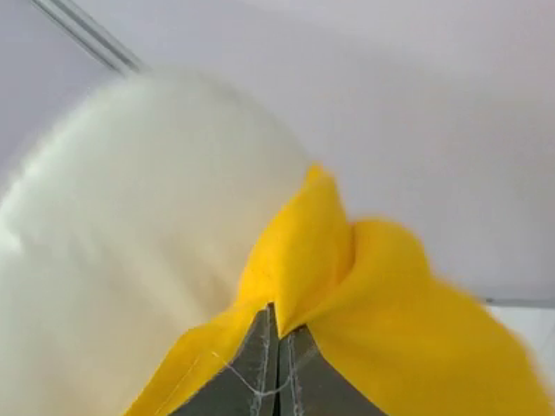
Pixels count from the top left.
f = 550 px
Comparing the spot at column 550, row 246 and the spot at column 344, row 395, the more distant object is the spot at column 550, row 246.
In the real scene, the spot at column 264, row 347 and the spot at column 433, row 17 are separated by 43.6 centimetres, point to point.
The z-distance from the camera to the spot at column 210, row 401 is 8.4 centimetres.
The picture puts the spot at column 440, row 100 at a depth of 55.2 centimetres.
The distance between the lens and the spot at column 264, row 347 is 11.1 centimetres.
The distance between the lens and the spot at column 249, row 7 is 58.9 centimetres.
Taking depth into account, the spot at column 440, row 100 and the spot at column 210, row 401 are 51.8 centimetres apart.
